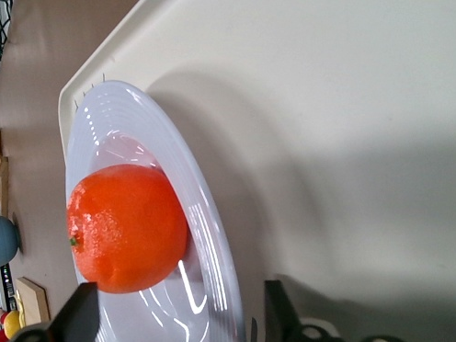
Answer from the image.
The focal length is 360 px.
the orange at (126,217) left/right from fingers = Left: 0.028 metres.
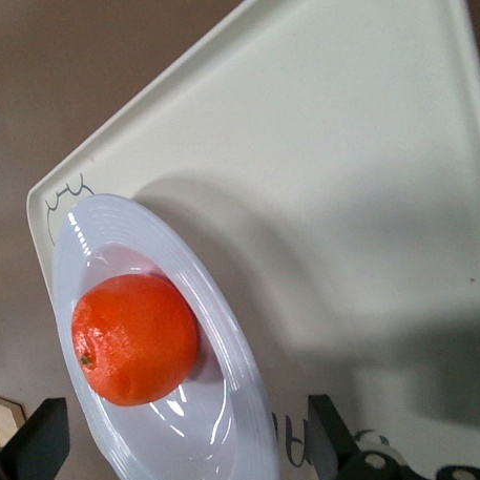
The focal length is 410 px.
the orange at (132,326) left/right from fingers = Left: 0.029 metres.
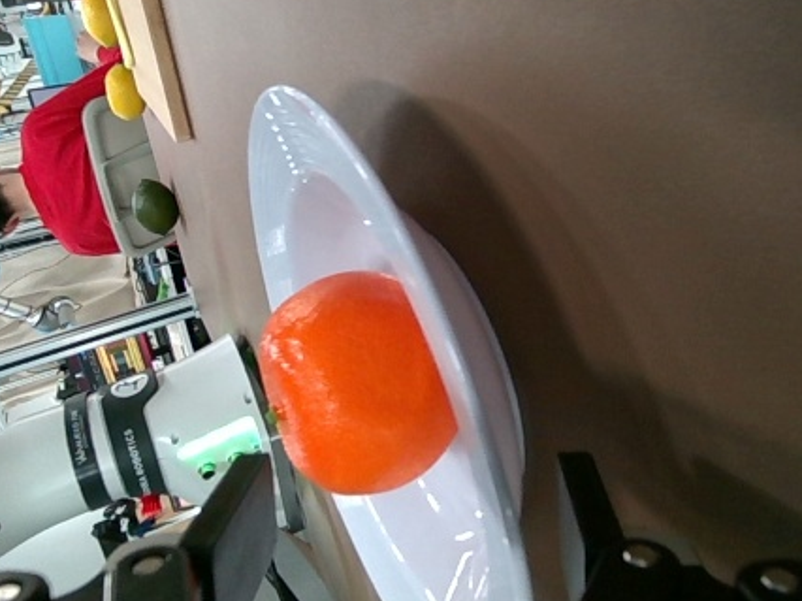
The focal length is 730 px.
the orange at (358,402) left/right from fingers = Left: 0.016 metres.
